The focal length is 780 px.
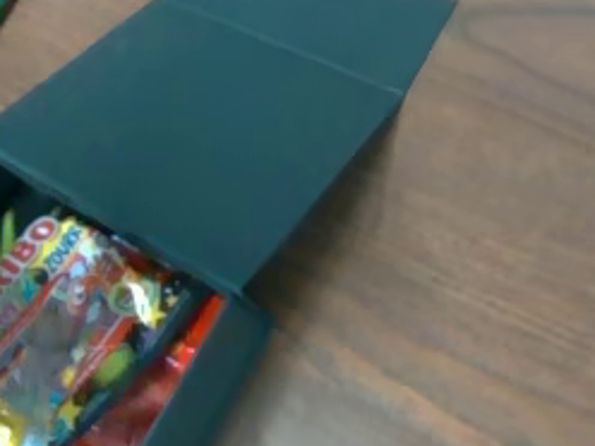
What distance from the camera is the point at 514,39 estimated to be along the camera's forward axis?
19.63 inches

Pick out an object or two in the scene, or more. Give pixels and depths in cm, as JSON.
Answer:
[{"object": "red packet", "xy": [154, 401], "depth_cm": 42.0}, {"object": "gummy packet", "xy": [41, 312], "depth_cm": 44.5}]

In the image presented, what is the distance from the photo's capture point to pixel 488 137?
482 millimetres

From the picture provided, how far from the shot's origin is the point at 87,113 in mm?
477

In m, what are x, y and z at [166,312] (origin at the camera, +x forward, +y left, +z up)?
(0.429, 0.072, -0.049)

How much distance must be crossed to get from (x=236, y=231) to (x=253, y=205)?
0.071ft

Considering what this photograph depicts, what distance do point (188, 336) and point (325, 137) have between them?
0.472ft

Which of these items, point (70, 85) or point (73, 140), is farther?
point (70, 85)

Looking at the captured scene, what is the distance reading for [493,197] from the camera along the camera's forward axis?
1.541 ft

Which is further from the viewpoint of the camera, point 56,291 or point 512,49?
point 512,49

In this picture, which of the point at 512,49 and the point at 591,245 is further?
the point at 512,49

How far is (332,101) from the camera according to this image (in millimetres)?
493

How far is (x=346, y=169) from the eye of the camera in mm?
462

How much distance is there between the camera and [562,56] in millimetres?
489

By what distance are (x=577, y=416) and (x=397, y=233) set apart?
14.1 cm

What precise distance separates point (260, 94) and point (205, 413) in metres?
0.199

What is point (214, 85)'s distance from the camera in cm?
49.9

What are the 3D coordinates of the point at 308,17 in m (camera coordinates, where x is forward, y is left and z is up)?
(0.530, -0.007, 0.141)
